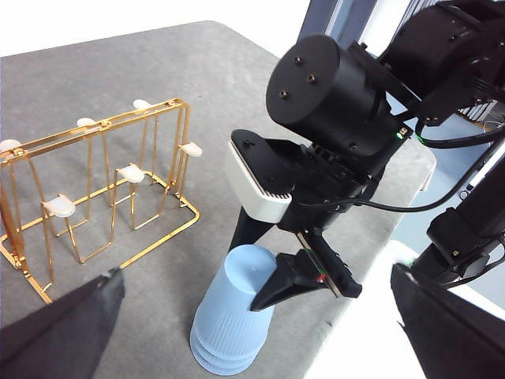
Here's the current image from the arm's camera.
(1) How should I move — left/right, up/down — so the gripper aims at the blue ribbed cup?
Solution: 3.0 centimeters left and 18.8 centimeters down
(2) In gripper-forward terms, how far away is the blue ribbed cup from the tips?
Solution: 17.9 centimeters
